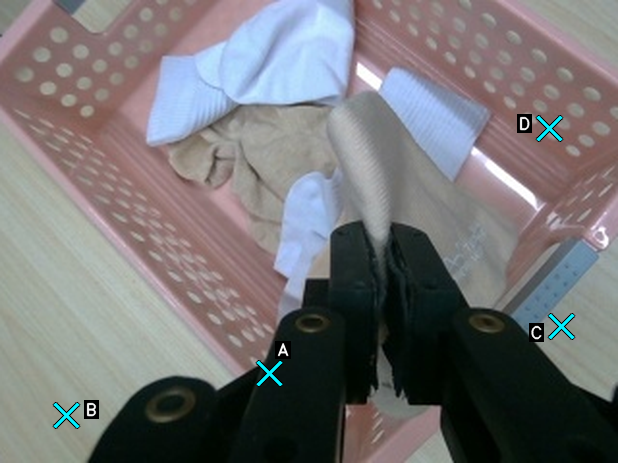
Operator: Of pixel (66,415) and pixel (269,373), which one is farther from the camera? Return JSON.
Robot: {"result": "pixel (66,415)"}
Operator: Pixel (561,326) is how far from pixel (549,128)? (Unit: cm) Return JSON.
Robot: {"result_cm": 11.5}
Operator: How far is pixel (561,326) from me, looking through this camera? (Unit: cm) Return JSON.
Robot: {"result_cm": 23.5}
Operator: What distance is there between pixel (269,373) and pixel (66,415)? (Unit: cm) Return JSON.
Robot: {"result_cm": 30.0}
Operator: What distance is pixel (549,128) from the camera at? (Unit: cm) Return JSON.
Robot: {"result_cm": 22.6}
